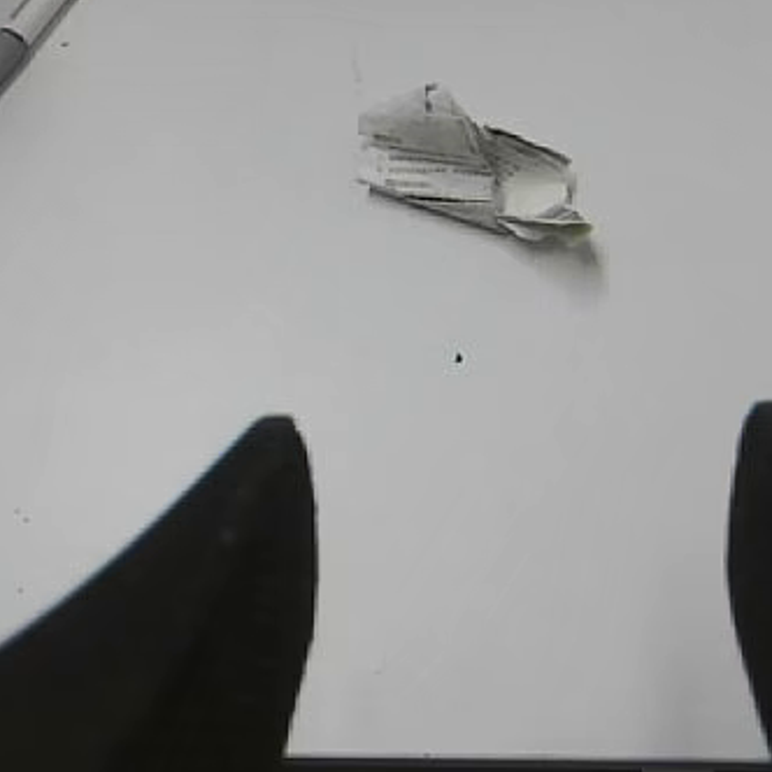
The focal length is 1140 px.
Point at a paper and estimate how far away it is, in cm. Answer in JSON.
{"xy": [468, 168], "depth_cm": 38.4}
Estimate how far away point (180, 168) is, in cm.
39.6
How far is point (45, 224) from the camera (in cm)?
38.3
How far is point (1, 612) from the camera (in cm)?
31.8
